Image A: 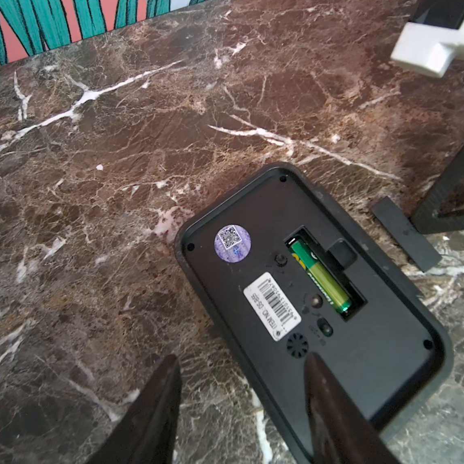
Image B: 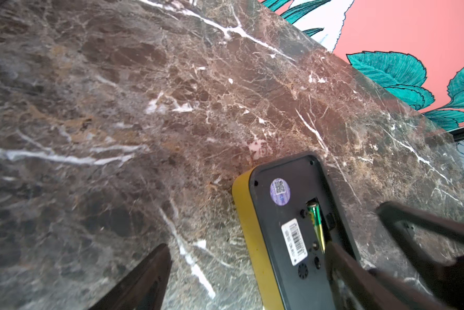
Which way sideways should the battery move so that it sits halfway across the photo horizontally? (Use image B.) left
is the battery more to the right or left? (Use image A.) right
